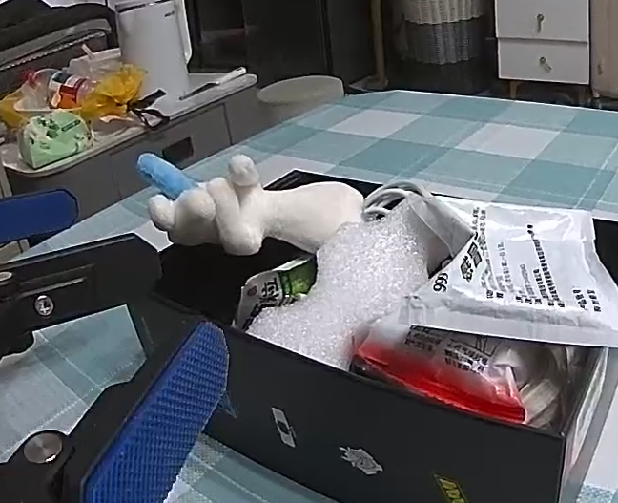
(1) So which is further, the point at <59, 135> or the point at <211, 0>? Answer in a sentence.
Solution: Of the pair the point at <59, 135> and the point at <211, 0>, the one farther out is the point at <211, 0>.
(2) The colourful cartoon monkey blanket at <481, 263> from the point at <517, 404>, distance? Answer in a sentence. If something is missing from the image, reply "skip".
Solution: skip
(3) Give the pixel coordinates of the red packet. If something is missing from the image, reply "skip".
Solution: <440, 363>
